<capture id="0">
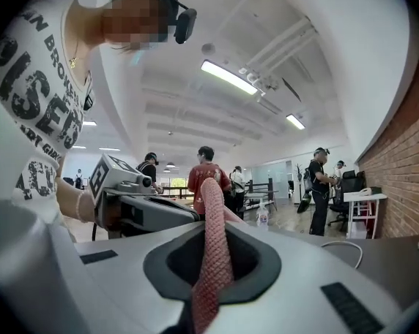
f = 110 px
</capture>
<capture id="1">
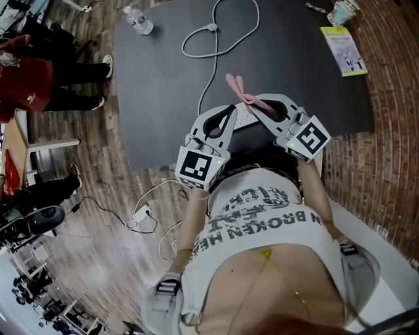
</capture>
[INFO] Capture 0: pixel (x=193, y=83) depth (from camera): 2.24 m
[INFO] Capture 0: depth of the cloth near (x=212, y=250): 0.07 m
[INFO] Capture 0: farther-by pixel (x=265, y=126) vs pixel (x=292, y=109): 1.63 m
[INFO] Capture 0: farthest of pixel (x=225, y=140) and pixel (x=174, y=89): Pixel (x=225, y=140)
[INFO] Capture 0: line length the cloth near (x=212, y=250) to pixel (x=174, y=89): 3.09 m
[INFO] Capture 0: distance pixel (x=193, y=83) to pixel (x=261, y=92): 1.58 m
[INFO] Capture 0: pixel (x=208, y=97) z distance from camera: 2.72 m
